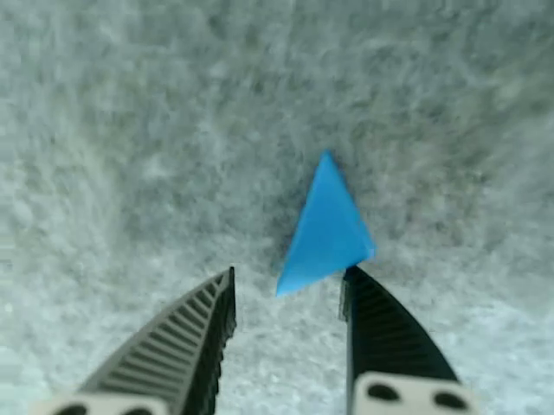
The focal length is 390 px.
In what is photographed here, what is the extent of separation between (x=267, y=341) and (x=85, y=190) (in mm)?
79

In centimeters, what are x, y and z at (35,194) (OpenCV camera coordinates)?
(-7.2, -0.3, 12.2)

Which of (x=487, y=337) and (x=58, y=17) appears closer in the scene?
(x=58, y=17)

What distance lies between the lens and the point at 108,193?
120 mm

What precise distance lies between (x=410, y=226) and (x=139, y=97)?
0.088 metres

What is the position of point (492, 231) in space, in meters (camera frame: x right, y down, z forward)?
(0.069, 0.008, 0.122)

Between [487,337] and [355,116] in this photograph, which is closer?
[355,116]

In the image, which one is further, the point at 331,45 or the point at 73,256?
the point at 73,256

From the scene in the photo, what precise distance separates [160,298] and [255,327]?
3.4 centimetres

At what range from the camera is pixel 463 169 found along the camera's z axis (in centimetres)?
11.4

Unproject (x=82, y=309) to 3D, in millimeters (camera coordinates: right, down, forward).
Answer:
(-64, 36, 136)

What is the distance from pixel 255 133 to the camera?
0.360ft

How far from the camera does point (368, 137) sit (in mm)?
109

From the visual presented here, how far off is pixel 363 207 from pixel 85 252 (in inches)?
3.51

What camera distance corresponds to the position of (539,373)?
0.143 m

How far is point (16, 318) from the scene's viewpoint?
140 millimetres

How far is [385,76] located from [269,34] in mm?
32

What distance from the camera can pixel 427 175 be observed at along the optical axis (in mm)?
115

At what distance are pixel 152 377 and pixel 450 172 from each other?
0.310 ft

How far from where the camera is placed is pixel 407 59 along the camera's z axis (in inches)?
3.98

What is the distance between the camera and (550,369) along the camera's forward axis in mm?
142
